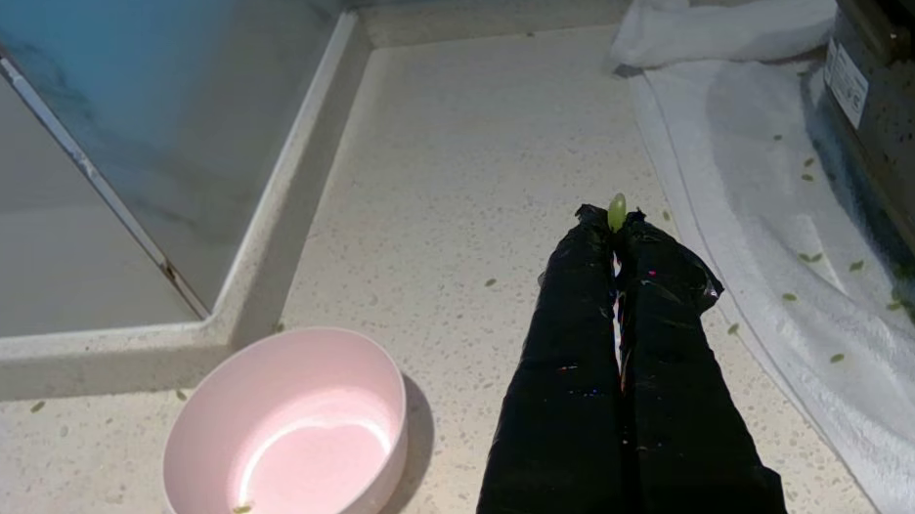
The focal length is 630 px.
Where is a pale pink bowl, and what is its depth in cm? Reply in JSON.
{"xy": [287, 439], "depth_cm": 35.0}
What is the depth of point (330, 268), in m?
0.432
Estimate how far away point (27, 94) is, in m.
0.256
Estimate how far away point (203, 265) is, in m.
0.361
